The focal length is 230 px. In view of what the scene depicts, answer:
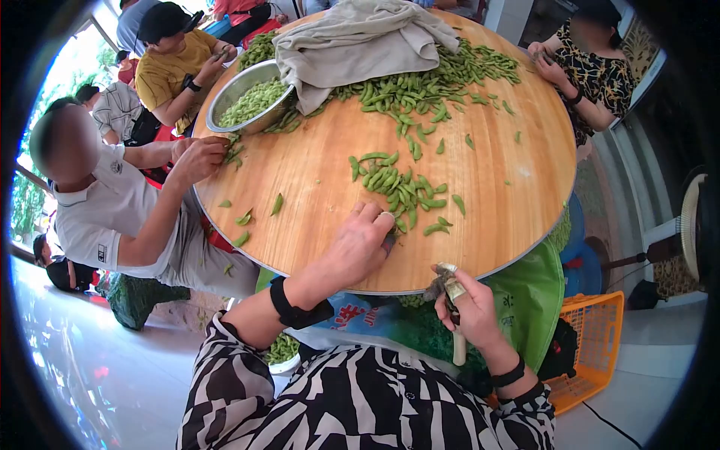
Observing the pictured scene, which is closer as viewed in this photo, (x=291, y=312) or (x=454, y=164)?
(x=291, y=312)

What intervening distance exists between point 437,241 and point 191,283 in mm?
741

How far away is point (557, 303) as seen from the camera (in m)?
0.327

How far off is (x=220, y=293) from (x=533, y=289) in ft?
2.725

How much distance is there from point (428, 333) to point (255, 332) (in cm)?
30.2

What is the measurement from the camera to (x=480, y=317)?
24.3 centimetres

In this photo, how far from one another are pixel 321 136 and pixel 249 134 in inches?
7.31

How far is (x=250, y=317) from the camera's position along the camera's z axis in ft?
0.865

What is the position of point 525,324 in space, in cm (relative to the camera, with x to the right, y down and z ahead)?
(34.8, 19.1, 37.4)

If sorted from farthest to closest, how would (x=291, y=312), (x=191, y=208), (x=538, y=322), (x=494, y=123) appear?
1. (x=191, y=208)
2. (x=494, y=123)
3. (x=538, y=322)
4. (x=291, y=312)

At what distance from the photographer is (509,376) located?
236mm

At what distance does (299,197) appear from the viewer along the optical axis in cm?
40.6

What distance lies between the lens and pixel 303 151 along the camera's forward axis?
43.0 cm

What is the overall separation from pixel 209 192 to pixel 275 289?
1.058ft

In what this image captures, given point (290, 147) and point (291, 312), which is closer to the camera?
point (291, 312)

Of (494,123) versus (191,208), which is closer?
(494,123)

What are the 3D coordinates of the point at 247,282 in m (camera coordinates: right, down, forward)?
(-0.341, 0.142, 0.611)

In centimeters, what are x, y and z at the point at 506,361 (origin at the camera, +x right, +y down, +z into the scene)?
(19.9, 17.5, 23.5)

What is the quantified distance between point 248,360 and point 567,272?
54.16 inches

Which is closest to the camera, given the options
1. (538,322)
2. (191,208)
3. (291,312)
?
(291,312)

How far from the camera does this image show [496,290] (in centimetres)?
45.4

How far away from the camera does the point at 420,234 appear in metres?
0.370

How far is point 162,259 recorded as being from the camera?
21.98 inches
